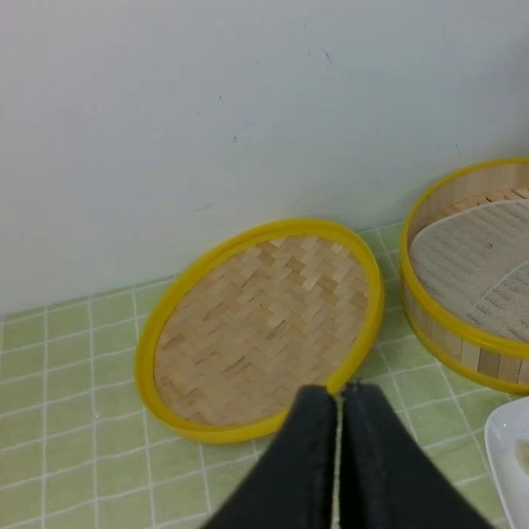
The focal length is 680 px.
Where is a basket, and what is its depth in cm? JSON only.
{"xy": [265, 319], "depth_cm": 68.9}
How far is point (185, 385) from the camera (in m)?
0.655
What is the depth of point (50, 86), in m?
0.581
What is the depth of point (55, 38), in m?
0.552
